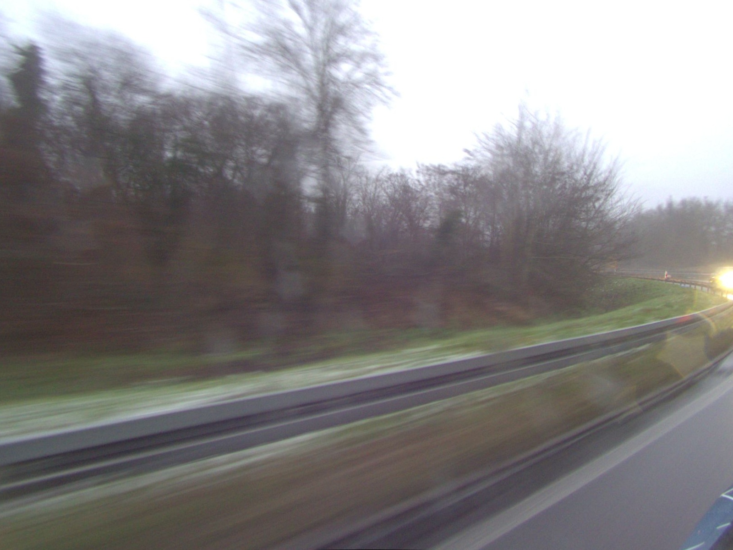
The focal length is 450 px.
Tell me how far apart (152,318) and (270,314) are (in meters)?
3.73

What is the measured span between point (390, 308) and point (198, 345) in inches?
248

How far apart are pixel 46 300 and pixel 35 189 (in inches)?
153

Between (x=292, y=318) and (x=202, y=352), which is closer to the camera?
(x=202, y=352)

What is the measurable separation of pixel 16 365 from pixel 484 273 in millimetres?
14725

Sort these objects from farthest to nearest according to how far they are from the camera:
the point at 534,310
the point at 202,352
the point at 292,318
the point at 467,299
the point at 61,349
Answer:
the point at 534,310
the point at 467,299
the point at 292,318
the point at 202,352
the point at 61,349

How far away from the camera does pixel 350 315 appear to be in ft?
43.1

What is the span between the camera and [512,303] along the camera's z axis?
1796 cm

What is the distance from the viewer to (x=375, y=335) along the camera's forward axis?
12.7 meters

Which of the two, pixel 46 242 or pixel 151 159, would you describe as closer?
pixel 46 242

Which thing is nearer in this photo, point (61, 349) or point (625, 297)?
point (61, 349)

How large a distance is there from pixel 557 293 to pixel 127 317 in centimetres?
1903

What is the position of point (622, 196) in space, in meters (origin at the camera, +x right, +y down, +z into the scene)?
(16.20, -4.76, 28.49)

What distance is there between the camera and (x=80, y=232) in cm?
1080

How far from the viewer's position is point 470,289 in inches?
715

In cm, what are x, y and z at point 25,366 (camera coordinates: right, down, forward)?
(-588, 152, 794)

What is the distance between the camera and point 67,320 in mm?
8723

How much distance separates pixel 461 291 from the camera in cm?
1637

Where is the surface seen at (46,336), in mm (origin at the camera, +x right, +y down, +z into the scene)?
(-5985, 1100, 8596)

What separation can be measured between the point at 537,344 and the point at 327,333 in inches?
237

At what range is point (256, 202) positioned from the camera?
51.9 feet

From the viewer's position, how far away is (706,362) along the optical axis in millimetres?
7392

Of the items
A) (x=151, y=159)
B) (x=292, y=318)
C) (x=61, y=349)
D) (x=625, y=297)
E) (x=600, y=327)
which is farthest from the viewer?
(x=625, y=297)
